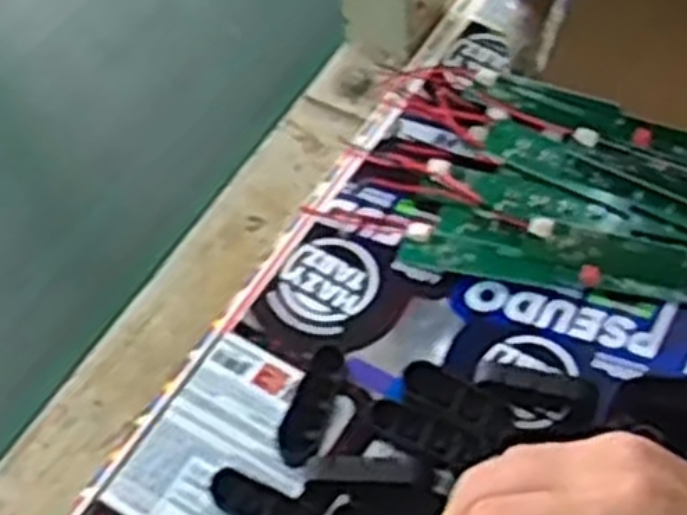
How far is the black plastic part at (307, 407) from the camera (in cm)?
41.4
